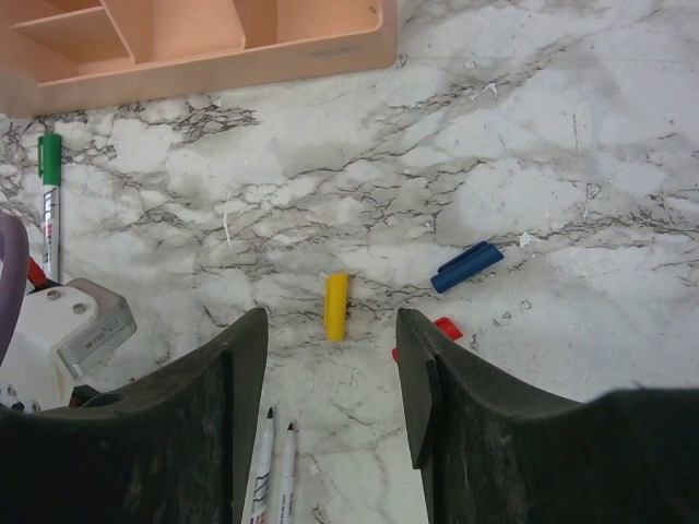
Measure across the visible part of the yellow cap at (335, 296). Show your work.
Real span: about 4.1 cm
Edges: (333, 339), (337, 273)
Span in pixels = sqrt((337 - 333)^2 + (339 - 273)^2) = 66 px
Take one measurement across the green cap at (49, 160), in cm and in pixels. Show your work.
Real span: about 4.0 cm
Edges: (49, 133), (49, 185)
Span in pixels = 185 - 133 = 52 px
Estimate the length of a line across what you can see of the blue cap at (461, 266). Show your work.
Real span: about 4.1 cm
Edges: (431, 284), (496, 247)
Span in pixels = sqrt((496 - 431)^2 + (284 - 247)^2) = 75 px
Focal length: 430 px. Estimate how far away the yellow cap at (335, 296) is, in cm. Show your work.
Distance from the camera = focal length * real span / span in pixels = 430 * 4.1 / 66 = 26.7 cm
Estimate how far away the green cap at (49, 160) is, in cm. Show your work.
Distance from the camera = focal length * real span / span in pixels = 430 * 4.0 / 52 = 33.1 cm
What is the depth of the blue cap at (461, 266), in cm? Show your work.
Distance from the camera = focal length * real span / span in pixels = 430 * 4.1 / 75 = 23.5 cm
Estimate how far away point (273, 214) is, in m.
0.287
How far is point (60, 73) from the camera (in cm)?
30.5
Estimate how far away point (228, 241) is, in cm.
29.6
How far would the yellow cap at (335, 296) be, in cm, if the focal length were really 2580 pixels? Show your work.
Distance from the camera = focal length * real span / span in pixels = 2580 * 4.1 / 66 = 160.3 cm
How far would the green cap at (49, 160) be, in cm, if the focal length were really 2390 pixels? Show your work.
Distance from the camera = focal length * real span / span in pixels = 2390 * 4.0 / 52 = 183.8 cm
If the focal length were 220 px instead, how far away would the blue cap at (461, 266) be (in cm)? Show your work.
Distance from the camera = focal length * real span / span in pixels = 220 * 4.1 / 75 = 12.0 cm
